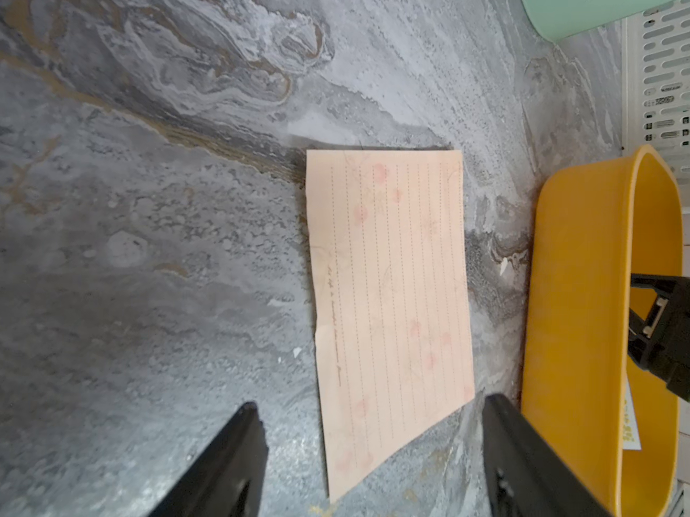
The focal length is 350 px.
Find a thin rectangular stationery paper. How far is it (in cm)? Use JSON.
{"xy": [384, 200], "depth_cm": 16.6}
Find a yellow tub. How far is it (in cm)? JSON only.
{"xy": [608, 231], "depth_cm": 21.6}
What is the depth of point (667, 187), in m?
0.29
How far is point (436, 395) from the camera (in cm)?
18.8
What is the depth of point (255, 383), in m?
0.13
